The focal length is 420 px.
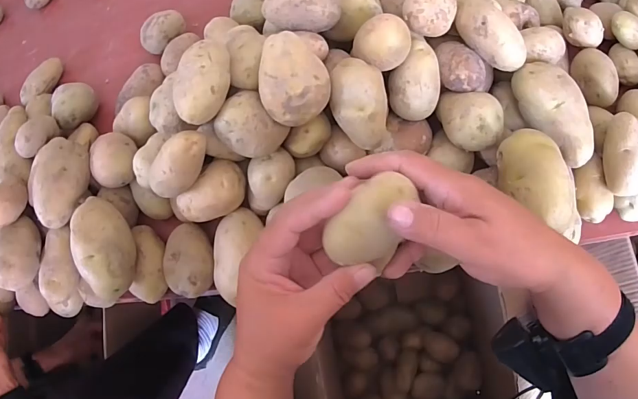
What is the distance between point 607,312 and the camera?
0.735 ft

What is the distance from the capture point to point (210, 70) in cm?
32.0

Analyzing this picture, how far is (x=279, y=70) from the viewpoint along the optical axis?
31.7 cm

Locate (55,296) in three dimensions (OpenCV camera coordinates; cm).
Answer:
(-28.0, 9.6, 37.3)

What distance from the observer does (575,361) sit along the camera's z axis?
0.236 metres

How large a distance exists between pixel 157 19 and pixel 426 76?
1.125ft

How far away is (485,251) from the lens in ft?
0.756

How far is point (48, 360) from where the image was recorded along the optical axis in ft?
1.831

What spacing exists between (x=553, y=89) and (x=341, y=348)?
578mm

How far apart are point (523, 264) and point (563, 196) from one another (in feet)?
0.392

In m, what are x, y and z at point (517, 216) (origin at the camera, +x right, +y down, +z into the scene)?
(0.119, 0.009, 0.235)

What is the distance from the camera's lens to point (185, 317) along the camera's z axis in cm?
67.8

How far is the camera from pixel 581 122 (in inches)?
13.29

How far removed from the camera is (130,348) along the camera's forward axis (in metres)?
0.611

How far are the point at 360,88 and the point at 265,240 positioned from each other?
0.477ft

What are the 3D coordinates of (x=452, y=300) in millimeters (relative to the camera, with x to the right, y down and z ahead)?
(244, 184, 731)
